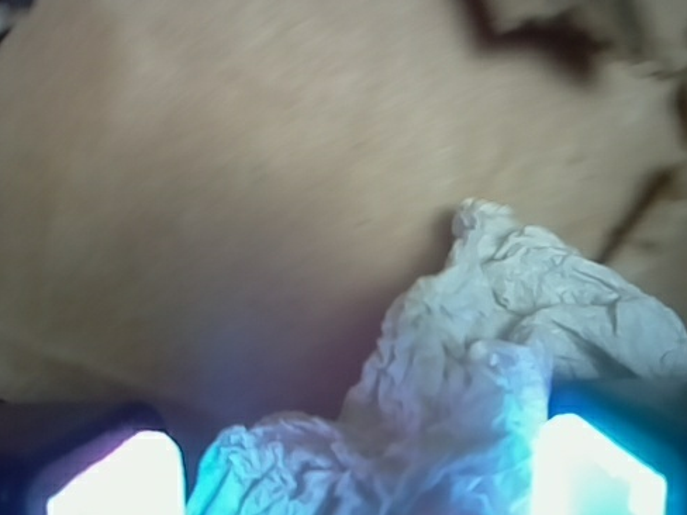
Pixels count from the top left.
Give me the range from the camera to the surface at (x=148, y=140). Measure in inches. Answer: Roughly 2.7 inches.
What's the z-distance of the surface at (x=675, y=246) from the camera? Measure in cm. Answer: Roughly 7.6 centimetres.
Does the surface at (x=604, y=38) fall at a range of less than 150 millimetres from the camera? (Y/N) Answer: Y.
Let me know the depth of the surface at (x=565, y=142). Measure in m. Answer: Roughly 0.073 metres.
